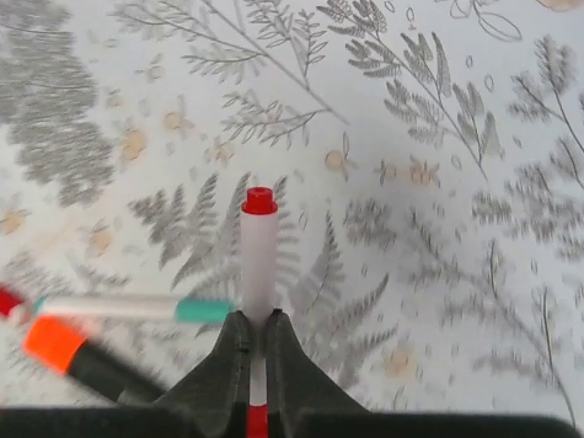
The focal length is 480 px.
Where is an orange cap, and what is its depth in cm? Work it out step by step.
Position in the image: (53, 342)
Edge pixels: (42, 360), (64, 323)
Span in pixels = √((64 − 42)² + (360 − 323)²) = 43 px
Real span ≈ 2.5 cm
Depth = focal length × real span / span in pixels = 480 × 2.5 / 43 = 27.9 cm
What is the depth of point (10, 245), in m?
0.296
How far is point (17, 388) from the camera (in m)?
0.314
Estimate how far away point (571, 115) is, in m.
0.210
